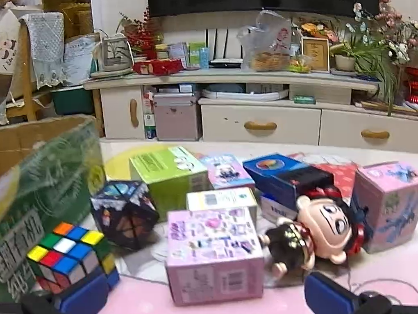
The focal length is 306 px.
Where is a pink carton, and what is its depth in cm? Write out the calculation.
Location: (214, 256)
Endpoints: (166, 260), (262, 252)
Size in pixels = sqrt((262 - 166)^2 + (260 - 252)^2) = 96 px
Real size ≈ 6.5 cm
Distance from the camera = focal length * real size / size in pixels = 306 * 6.5 / 96 = 20.7 cm
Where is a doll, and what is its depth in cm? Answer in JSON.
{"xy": [316, 235], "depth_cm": 22.3}
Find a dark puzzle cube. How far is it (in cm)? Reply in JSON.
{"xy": [123, 214], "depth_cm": 24.5}
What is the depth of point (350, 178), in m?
0.367
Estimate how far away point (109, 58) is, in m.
1.349
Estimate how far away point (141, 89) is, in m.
1.287
